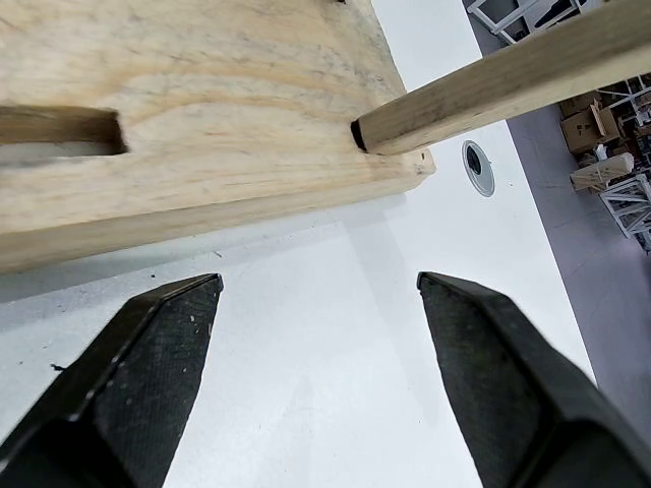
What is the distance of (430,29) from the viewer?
0.31 metres

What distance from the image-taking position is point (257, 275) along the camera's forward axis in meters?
0.13

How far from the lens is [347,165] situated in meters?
0.14

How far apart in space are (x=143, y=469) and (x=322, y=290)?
10.4cm

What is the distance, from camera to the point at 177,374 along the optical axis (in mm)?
74

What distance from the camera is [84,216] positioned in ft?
0.24

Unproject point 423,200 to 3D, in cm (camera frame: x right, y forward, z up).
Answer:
(7.5, 22.9, 4.6)

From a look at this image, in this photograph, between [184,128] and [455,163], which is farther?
[455,163]

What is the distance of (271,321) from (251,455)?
1.97 inches

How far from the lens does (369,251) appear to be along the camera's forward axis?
0.18 metres

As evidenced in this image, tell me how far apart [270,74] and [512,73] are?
0.293ft

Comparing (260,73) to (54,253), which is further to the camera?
(260,73)

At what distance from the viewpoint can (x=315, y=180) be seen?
127 mm

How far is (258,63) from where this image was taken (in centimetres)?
12.1

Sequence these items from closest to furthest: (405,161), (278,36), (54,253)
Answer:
(54,253) < (278,36) < (405,161)

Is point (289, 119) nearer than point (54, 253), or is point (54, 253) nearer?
point (54, 253)

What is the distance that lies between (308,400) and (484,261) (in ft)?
0.67

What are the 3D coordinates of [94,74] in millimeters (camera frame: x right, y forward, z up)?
(-60, 81, 50)

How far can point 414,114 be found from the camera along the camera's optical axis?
0.13 m

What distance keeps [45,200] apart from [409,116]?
13.0cm

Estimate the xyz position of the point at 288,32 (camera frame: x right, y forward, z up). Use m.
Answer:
(-0.015, 0.138, 0.103)

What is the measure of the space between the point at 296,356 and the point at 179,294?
0.240ft

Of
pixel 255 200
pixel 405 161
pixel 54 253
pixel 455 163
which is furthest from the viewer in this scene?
pixel 455 163
